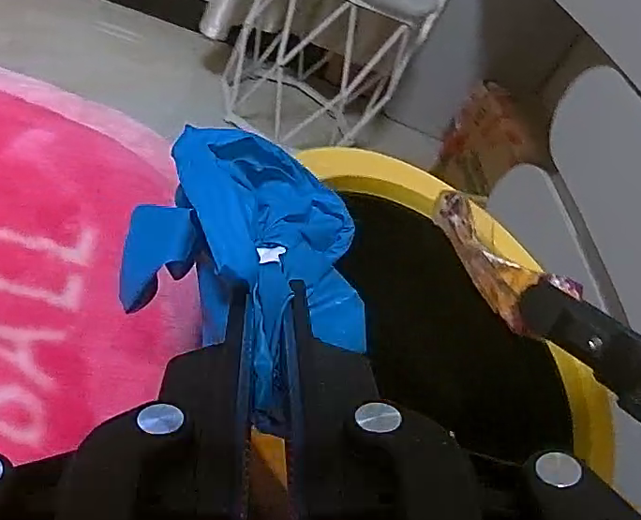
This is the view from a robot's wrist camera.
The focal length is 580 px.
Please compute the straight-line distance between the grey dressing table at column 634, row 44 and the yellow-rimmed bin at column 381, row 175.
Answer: About 21.6 inches
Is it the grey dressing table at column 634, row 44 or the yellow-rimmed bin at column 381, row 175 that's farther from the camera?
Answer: The grey dressing table
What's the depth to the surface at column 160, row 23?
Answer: About 55.5 inches
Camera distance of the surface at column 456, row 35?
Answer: About 54.6 inches
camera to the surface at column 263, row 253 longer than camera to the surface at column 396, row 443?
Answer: Yes
